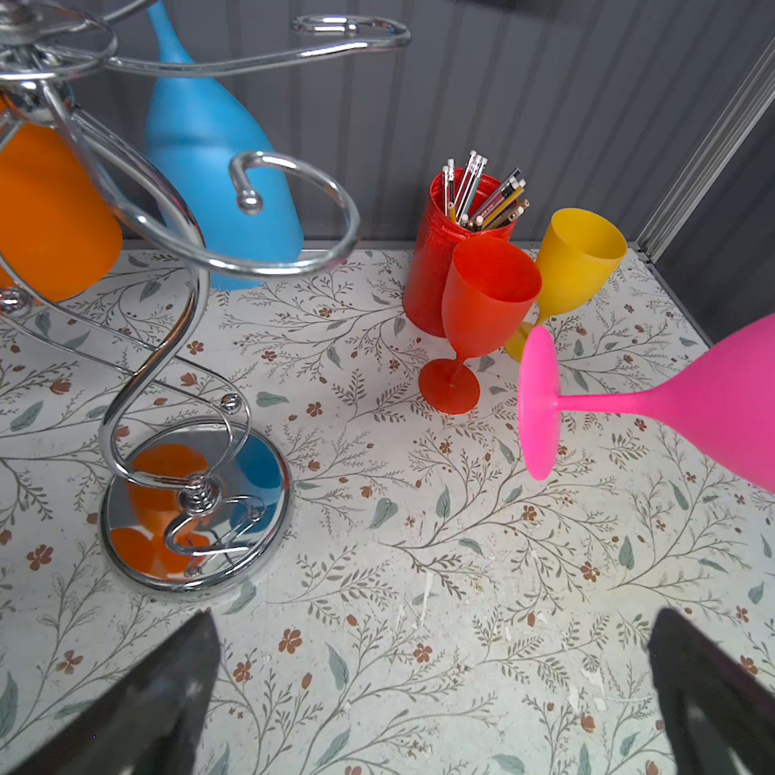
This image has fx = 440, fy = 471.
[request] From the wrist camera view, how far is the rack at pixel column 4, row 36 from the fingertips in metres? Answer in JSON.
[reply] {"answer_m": 0.194}
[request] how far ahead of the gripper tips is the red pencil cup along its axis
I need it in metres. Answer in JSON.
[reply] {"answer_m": 0.406}
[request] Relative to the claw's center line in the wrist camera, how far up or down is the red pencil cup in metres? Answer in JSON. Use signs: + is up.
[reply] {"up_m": 0.021}
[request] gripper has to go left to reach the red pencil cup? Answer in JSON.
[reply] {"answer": false}
